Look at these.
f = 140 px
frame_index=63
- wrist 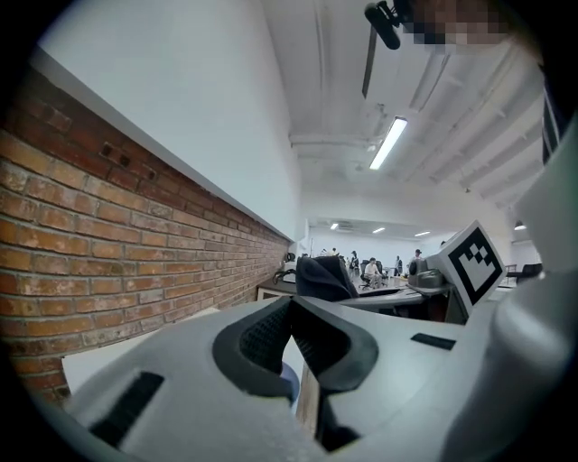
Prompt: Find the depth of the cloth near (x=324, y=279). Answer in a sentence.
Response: The camera sees the cloth near (x=324, y=279) at a depth of 15 cm.

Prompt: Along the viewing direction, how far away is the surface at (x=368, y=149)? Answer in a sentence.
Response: Looking through the camera, the surface at (x=368, y=149) is about 168 cm away.

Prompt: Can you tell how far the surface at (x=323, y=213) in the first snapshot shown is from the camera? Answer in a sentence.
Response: The surface at (x=323, y=213) in the first snapshot shown sits 335 cm from the camera.

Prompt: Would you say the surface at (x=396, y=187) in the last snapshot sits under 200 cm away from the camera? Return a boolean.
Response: False

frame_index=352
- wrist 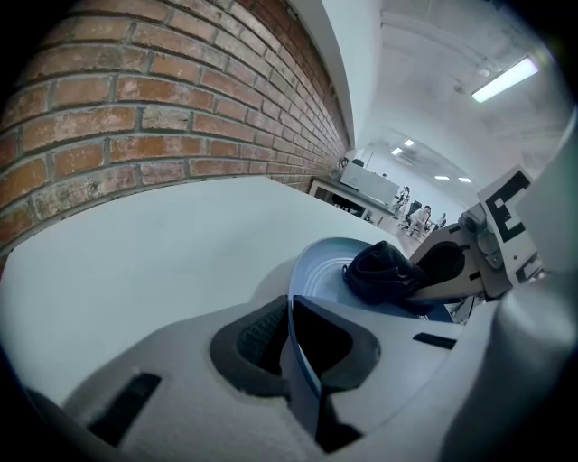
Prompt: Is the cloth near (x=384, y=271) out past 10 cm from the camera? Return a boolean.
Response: True

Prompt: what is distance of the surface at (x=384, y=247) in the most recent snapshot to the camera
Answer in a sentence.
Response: The estimated depth of the surface at (x=384, y=247) in the most recent snapshot from the camera is 14 cm.

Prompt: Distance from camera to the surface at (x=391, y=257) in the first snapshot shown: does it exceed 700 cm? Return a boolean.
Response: False

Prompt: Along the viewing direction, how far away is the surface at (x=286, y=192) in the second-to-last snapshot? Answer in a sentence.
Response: The surface at (x=286, y=192) in the second-to-last snapshot sits 194 cm from the camera.

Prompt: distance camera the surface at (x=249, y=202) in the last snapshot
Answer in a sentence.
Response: The z-distance from the camera to the surface at (x=249, y=202) in the last snapshot is 31 cm.

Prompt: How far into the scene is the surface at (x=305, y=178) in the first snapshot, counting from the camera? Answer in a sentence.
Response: The picture puts the surface at (x=305, y=178) in the first snapshot at a depth of 345 cm.

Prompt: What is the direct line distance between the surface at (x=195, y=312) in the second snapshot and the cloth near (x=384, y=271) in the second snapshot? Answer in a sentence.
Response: From the surface at (x=195, y=312) in the second snapshot to the cloth near (x=384, y=271) in the second snapshot it is 20 cm.

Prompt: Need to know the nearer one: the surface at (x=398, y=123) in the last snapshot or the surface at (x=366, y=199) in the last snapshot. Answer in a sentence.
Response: Of the surface at (x=366, y=199) in the last snapshot and the surface at (x=398, y=123) in the last snapshot, the one nearer the lens is the surface at (x=366, y=199) in the last snapshot.

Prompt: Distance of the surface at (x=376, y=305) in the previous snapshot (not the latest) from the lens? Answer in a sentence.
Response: From the look of it, the surface at (x=376, y=305) in the previous snapshot (not the latest) is 10 cm from the camera.

